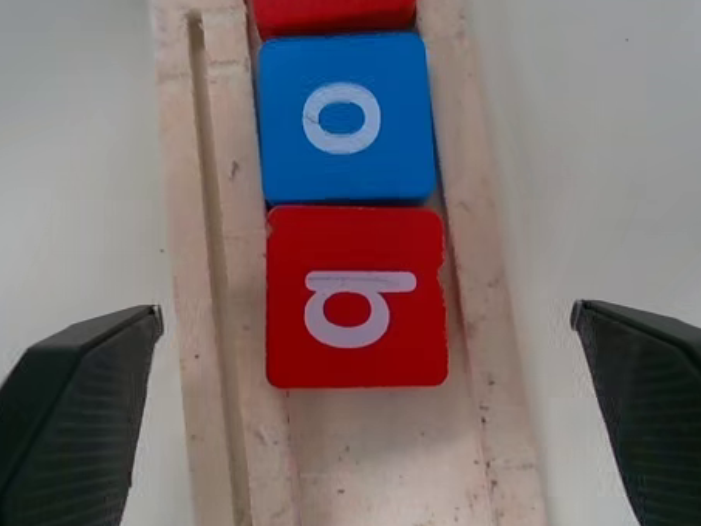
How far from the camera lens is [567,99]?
0.402 feet

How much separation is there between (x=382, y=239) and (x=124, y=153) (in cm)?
5.7

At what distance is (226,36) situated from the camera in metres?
0.12

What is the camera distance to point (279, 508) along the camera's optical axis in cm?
10.8

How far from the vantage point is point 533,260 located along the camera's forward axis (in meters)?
0.12

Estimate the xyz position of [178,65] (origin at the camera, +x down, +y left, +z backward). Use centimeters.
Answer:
(-3.9, 3.4, -12.2)

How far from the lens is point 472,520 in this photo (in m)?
0.11

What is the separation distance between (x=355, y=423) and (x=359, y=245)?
0.03m

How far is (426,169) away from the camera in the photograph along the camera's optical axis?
0.367 ft

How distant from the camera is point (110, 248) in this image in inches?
4.72

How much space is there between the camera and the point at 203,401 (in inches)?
4.36

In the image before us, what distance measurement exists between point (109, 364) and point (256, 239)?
0.04 metres

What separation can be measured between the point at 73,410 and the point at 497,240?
7.8cm

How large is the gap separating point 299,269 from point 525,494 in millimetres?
57

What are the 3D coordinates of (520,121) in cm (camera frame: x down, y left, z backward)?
(-2.8, -3.4, -12.2)

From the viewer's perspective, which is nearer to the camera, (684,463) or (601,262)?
(684,463)

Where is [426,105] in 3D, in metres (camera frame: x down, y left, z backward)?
(-0.029, -0.014, -0.114)

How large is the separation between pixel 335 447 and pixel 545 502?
4.2cm

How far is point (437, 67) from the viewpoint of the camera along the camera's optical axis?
4.70 inches

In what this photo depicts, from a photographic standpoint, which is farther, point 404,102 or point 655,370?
point 404,102

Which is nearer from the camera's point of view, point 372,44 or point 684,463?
point 684,463
